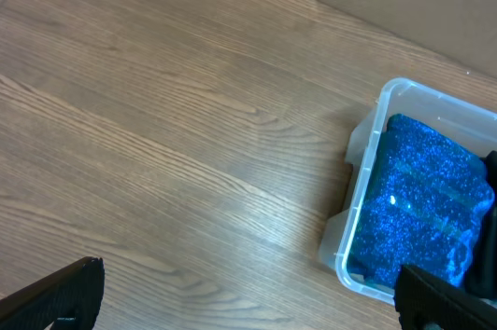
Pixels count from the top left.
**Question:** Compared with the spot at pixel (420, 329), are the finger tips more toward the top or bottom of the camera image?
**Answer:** The finger tips are closer to the top edge than the spot at pixel (420, 329).

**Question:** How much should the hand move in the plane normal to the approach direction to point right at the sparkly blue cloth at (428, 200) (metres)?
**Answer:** The gripper should go 0.221 metres to the right and 0.125 metres down.

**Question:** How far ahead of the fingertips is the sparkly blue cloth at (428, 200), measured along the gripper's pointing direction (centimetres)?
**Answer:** About 24.4 centimetres, forward only.

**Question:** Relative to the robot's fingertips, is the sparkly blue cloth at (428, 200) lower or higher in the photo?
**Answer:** The sparkly blue cloth at (428, 200) is higher in the photo.

